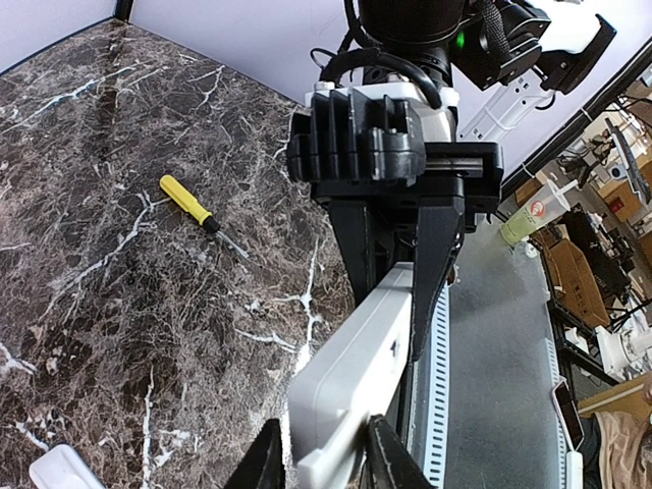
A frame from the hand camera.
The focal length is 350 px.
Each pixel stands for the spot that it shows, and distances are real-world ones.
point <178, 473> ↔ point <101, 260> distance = 0.223 m.
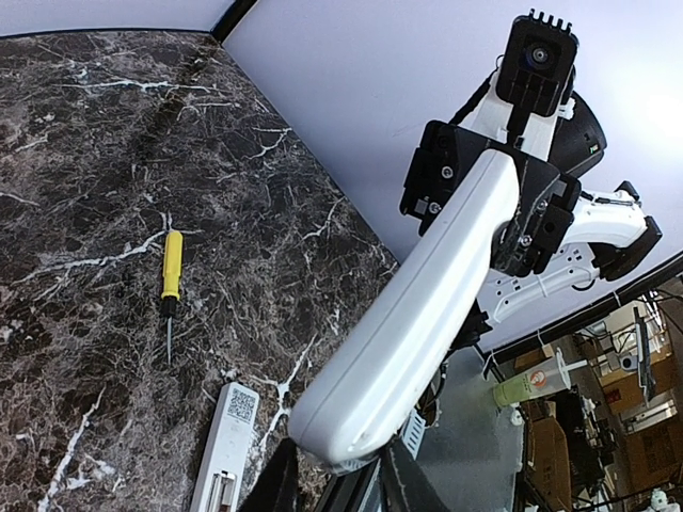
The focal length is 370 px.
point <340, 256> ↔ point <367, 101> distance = 0.328 m.
